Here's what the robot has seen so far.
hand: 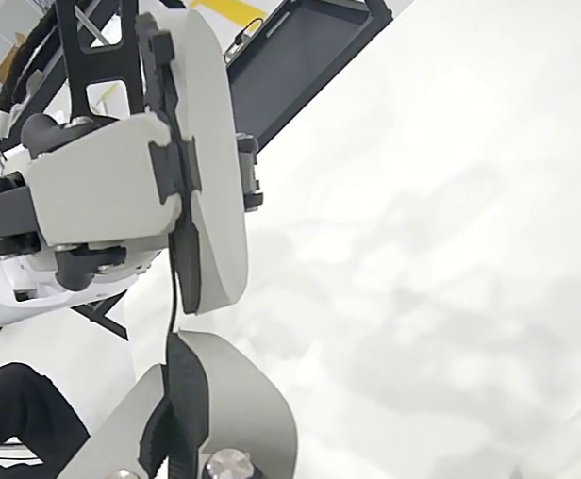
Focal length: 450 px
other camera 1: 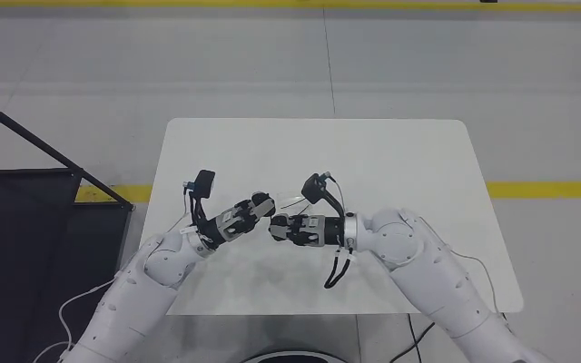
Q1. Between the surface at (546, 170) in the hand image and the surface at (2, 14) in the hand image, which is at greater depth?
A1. The surface at (2, 14) in the hand image.

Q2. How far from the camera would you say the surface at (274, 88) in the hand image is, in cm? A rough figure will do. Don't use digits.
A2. Ninety-five centimetres.

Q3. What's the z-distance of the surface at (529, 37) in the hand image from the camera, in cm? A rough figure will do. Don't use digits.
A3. Thirty-six centimetres.

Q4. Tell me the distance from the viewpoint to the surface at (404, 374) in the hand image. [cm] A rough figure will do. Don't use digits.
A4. Twenty-seven centimetres.

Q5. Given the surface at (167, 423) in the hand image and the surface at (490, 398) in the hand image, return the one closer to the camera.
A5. The surface at (167, 423) in the hand image.

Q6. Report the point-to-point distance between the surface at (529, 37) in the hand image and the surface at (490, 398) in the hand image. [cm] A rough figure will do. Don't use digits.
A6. Twenty-five centimetres.

